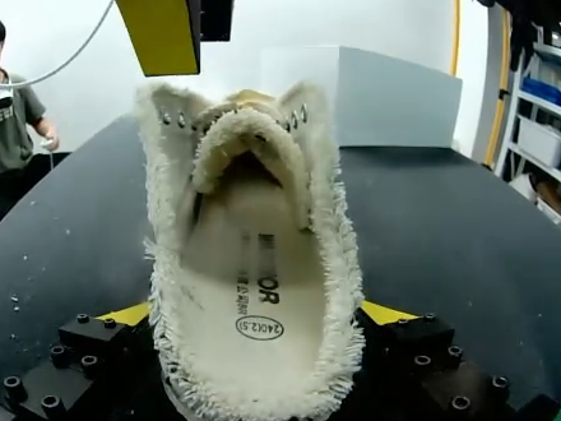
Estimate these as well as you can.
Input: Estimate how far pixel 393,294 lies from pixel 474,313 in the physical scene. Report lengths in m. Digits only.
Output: 0.058
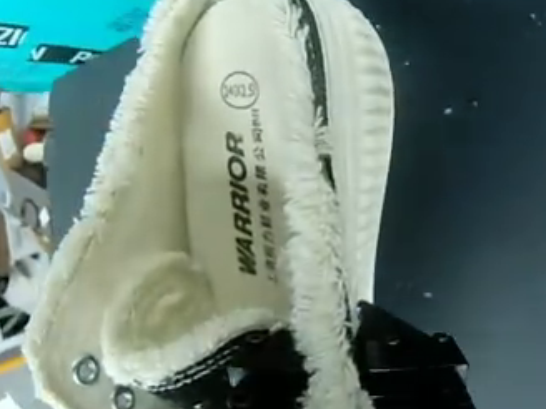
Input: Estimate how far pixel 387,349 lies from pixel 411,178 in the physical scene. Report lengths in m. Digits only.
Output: 0.116
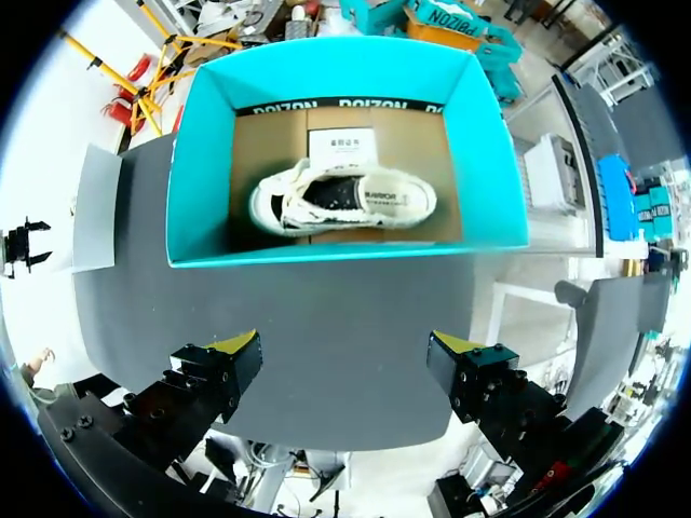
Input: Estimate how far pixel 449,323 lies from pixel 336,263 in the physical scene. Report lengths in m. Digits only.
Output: 0.218
